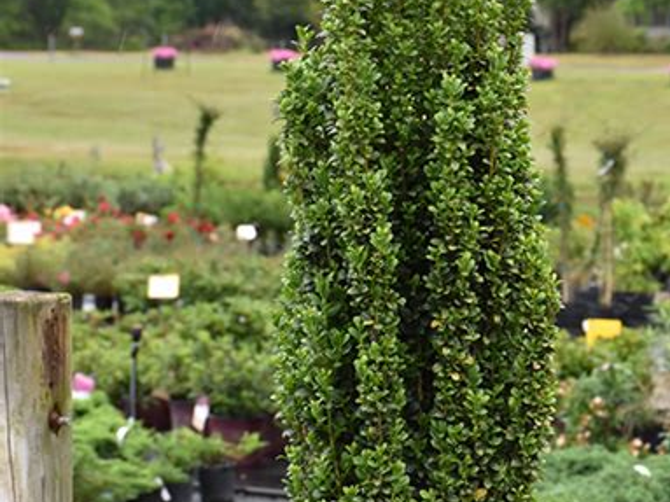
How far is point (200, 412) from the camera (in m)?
7.55
